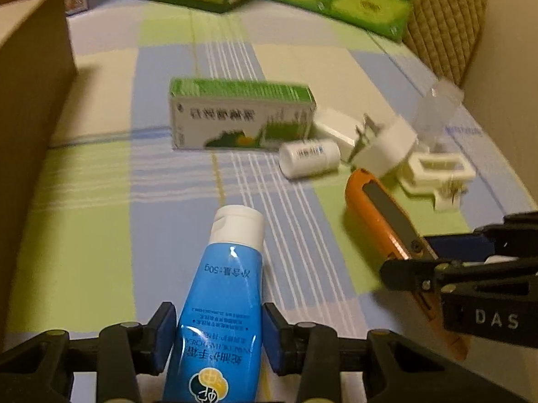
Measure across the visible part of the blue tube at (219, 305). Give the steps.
Actual span ≈ 3.4 cm
Endpoints: (185, 301), (261, 310)
Span in the image = √((261 - 185)² + (310 - 301)²) = 77 px
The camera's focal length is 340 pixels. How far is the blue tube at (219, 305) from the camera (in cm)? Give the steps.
Depth = focal length × actual span / span in the image = 340 × 3.4 / 77 = 15.0 cm
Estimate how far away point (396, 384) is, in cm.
6.2
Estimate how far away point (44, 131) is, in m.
0.268
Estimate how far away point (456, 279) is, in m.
0.131
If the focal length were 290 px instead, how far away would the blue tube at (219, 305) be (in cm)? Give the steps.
Depth = focal length × actual span / span in the image = 290 × 3.4 / 77 = 12.8 cm
